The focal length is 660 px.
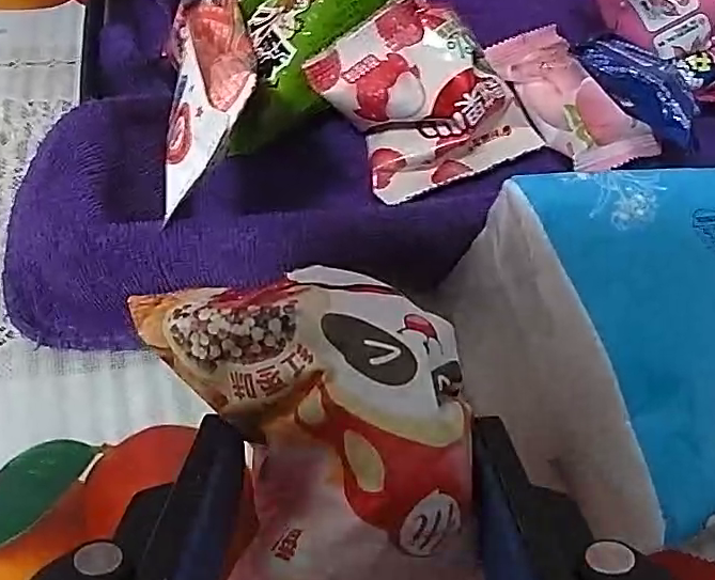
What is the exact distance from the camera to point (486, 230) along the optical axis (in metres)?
0.157

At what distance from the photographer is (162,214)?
0.150m

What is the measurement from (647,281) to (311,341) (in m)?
0.074

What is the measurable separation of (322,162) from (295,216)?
60 mm

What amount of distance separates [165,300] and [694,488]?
10.2 centimetres

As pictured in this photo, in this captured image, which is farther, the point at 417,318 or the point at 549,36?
the point at 549,36

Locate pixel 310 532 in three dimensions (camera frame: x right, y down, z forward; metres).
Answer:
(-0.007, 0.036, 0.093)

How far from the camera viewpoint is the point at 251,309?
10.4 cm

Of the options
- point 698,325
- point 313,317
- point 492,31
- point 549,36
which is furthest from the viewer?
point 492,31

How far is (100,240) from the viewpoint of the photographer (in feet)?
0.457

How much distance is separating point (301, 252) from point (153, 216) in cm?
3.6

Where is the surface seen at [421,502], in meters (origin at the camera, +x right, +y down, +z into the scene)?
(0.009, 0.031, 0.092)

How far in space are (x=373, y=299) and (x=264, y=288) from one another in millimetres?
18

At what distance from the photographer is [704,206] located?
0.144 m

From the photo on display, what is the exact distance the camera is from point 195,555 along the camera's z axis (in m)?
0.079

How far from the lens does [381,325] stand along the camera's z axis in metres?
0.103

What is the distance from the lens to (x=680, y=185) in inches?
5.79

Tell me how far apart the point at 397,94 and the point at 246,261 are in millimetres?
76

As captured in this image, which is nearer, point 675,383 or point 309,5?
point 675,383

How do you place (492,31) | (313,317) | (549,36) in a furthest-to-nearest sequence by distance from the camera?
(492,31) → (549,36) → (313,317)

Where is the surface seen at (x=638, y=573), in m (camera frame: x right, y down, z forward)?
(0.035, 0.036, 0.071)

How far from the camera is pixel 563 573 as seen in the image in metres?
0.073

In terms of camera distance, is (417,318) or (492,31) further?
(492,31)
